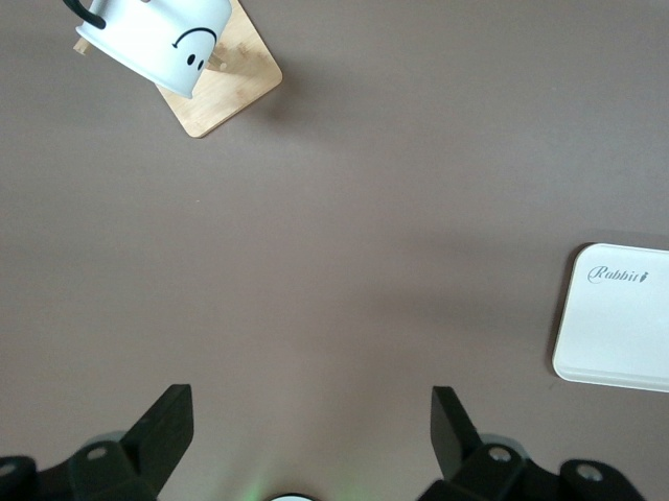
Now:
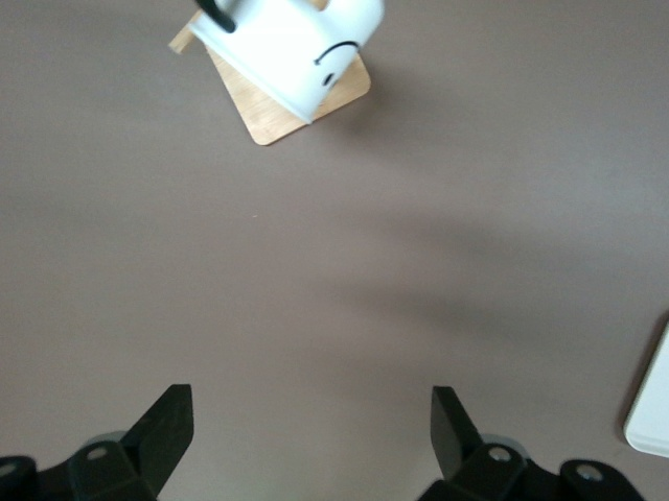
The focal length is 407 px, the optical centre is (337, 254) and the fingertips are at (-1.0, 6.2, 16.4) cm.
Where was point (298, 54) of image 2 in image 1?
[158, 41]
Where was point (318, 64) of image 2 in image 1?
[176, 47]
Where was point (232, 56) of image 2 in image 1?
[112, 51]
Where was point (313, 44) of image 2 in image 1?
[167, 32]
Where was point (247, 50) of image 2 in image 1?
[122, 44]
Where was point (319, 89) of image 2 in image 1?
[186, 67]
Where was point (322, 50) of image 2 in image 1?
[177, 36]
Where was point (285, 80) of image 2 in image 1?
[156, 63]
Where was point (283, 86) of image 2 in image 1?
[156, 68]
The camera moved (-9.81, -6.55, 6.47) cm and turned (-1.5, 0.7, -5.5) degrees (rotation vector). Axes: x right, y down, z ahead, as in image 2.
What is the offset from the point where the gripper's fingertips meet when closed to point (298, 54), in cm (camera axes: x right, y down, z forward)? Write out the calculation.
Same point in image 1: (158, 41)
Lens distortion: small
Corrected for the turn = (158, 41) rotated by (1.5, -0.7, 5.5) degrees = (172, 9)
Shift in x = 172 - 298 = -126 px
Pixels from centre = 172 - 337 = -165 px
Depth = (focal length · move right - pixels from centre · move ahead) / shift = (407 · (-9.81) - (-165) · 6.47) / (-126) = (-3992.67 - (-1067.55)) / (-126) = -2925.12 / (-126) = 23.2 cm
Right of the camera = (x - centre x) · depth / focal length = (298 - 337) · 23.2 / 407 = -2.2 cm
Down from the camera = (y - centre y) · depth / focal length = (54 - 254) · 23.2 / 407 = -11.4 cm
Offset = (right, down, depth) - fingertips = (-2.2, -11.4, 23.2) - (-1.0, 6.2, 16.4) = (-1.2, -17.6, 6.8) cm
Is that point where the fingertips would close? no
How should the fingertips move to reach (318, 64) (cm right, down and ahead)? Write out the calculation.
Same point in image 1: (176, 47)
Lens distortion: small
Corrected for the turn = (176, 47) rotated by (1.5, -0.7, 5.5) degrees = (189, 17)
Shift in x = 189 - 318 = -129 px
Pixels from centre = 189 - 337 = -148 px
Depth = (focal length · move right - pixels from centre · move ahead) / shift = (407 · (-9.81) - (-148) · 6.47) / (-129) = (-3992.67 - (-957.56)) / (-129) = -3035.11 / (-129) = 23.5 cm
Right of the camera = (x - centre x) · depth / focal length = (318 - 337) · 23.5 / 407 = -1.1 cm
Down from the camera = (y - centre y) · depth / focal length = (64 - 254) · 23.5 / 407 = -11.0 cm
Offset = (right, down, depth) - fingertips = (-1.1, -11.0, 23.5) - (-1.0, 6.2, 16.4) = (-0.1, -17.2, 7.1) cm
Is that point where the fingertips would close? no
